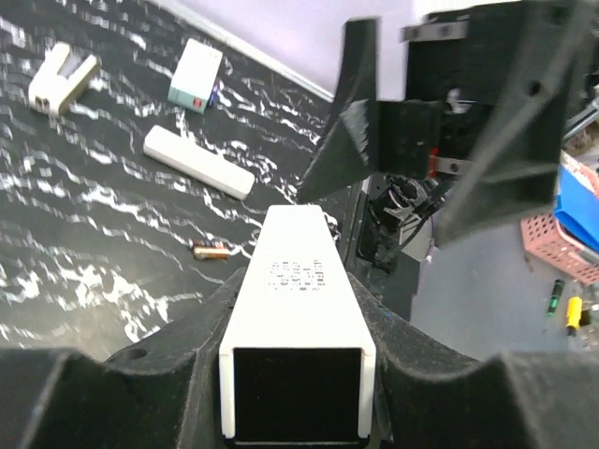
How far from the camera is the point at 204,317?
96mm

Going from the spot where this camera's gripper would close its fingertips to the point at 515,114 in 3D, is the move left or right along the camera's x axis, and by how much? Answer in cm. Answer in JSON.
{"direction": "right", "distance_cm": 9.8}

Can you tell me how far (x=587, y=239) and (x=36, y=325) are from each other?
0.890 meters

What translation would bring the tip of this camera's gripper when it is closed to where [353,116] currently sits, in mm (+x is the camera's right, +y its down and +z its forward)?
(35, -85, 99)

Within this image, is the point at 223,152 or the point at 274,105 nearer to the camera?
the point at 223,152

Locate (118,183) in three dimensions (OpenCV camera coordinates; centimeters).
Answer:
(-22.2, -5.0, 49.7)

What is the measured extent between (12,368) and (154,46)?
27.65 inches

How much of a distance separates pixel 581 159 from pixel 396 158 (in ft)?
10.445

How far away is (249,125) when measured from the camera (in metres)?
0.648

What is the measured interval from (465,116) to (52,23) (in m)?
0.605

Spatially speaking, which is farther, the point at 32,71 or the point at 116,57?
the point at 116,57

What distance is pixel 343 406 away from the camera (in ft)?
0.241

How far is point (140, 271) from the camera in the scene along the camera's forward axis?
17.91 inches

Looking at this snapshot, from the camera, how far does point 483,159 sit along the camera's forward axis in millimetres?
178

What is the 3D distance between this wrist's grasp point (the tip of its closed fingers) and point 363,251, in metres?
0.471

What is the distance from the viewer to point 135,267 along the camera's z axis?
454mm

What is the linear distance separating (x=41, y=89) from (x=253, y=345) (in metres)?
0.543

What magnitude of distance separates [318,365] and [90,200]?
0.471m

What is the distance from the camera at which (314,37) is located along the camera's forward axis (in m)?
0.757

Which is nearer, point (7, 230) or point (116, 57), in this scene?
point (7, 230)

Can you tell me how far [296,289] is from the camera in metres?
0.100

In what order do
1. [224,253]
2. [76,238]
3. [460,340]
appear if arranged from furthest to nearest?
1. [224,253]
2. [76,238]
3. [460,340]

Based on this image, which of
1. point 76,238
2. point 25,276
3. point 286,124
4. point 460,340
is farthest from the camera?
point 286,124

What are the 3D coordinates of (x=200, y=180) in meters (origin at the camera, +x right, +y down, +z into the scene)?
(-0.133, -0.060, 0.549)

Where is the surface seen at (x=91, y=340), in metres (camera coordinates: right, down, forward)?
(-0.206, 0.115, 0.398)

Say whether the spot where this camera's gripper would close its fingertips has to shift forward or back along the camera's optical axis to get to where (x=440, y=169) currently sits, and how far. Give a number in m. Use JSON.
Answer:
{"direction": "forward", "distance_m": 0.107}

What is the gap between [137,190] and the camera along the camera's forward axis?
505mm
